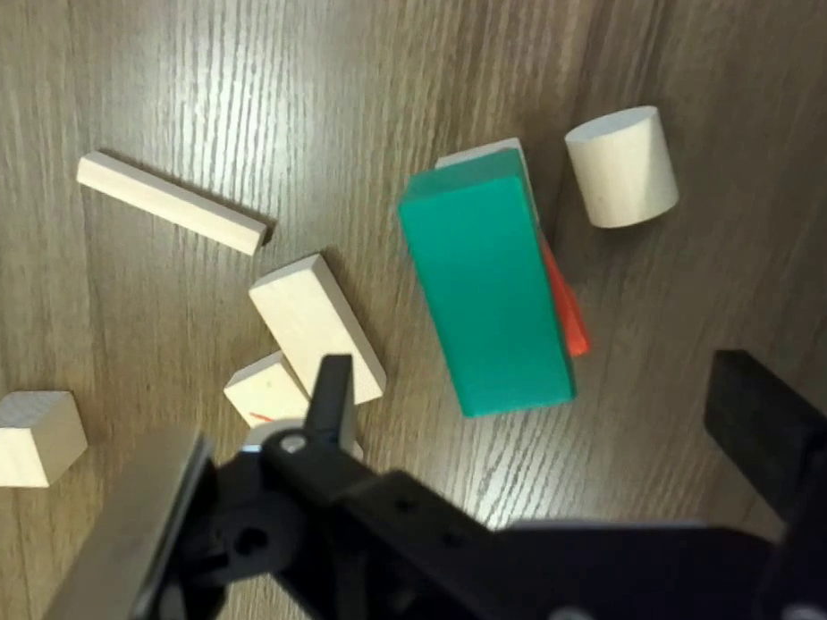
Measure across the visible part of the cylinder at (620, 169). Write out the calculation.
Real size ≈ 2.9 cm
Endpoints: (577, 183), (669, 155)
Apparent size = sqrt((669 - 577)^2 + (183 - 155)^2) = 96 px
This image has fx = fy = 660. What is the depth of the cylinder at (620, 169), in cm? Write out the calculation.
Depth = focal length * real size / apparent size = 660 * 2.9 / 96 = 19.9 cm
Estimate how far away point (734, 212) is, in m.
0.236
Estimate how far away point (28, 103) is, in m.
0.244
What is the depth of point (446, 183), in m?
0.158
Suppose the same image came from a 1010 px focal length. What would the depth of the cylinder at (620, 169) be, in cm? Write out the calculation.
Depth = focal length * real size / apparent size = 1010 * 2.9 / 96 = 30.5 cm
